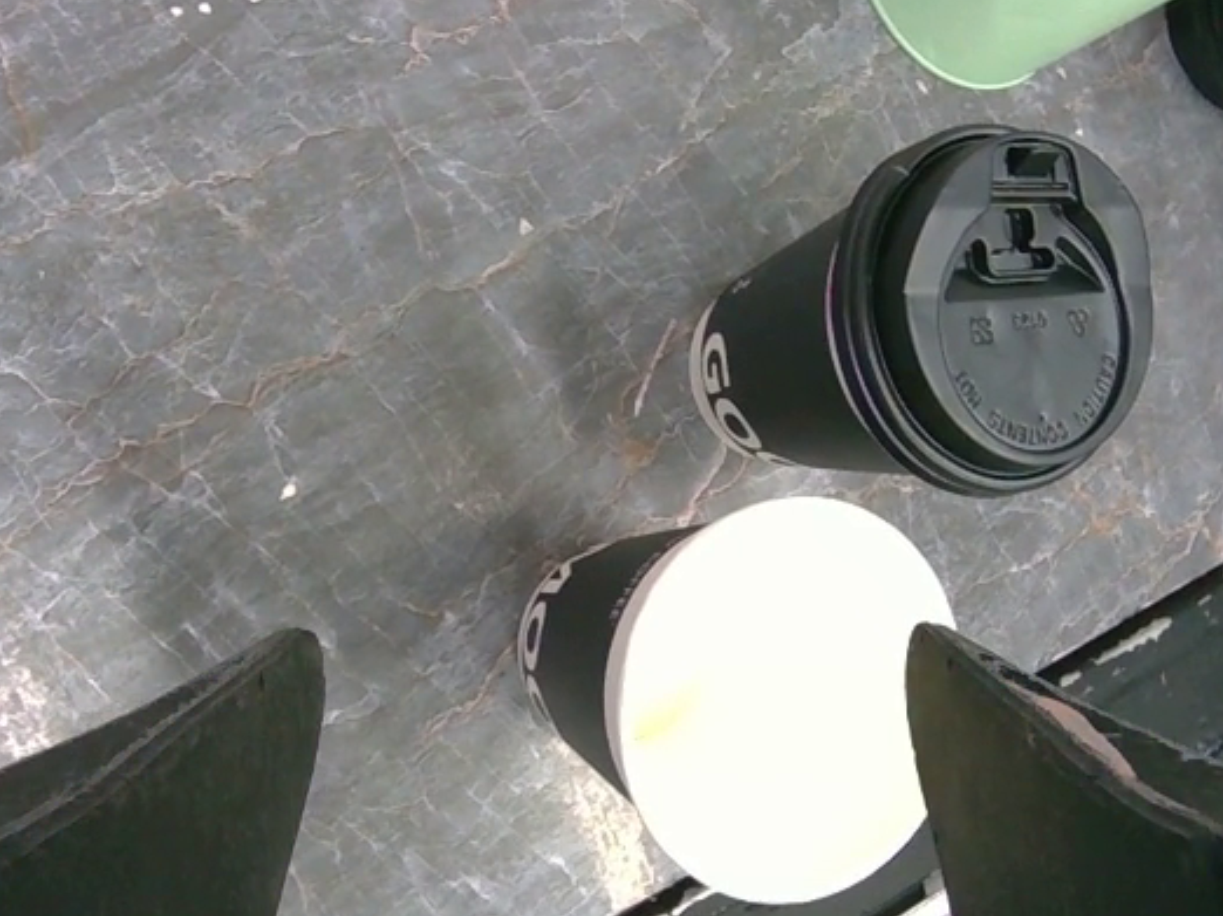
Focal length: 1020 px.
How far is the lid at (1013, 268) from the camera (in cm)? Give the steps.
Real span ~ 7.9 cm
Opposite edges: (1013, 134), (1013, 479)
Apparent span = 479 - 134 = 345 px
Distance from the camera = focal length * real span / apparent span = 1020 * 7.9 / 345 = 23.4 cm
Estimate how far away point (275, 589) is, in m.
0.280
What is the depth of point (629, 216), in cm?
32.4
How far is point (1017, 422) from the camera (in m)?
0.236
